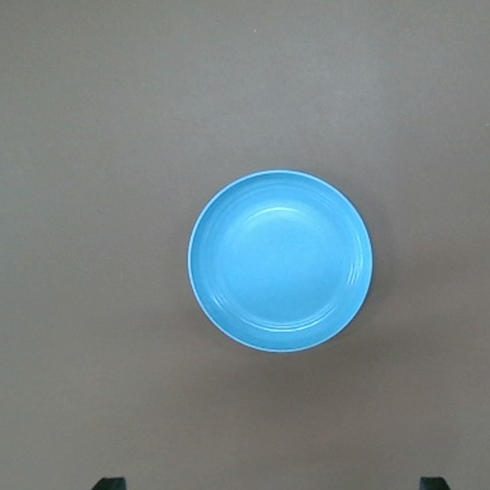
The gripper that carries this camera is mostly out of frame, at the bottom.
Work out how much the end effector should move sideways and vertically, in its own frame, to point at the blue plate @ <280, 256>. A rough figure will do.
0.02 m to the left, then 0.08 m up
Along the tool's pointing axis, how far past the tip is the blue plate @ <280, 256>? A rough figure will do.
0.39 m
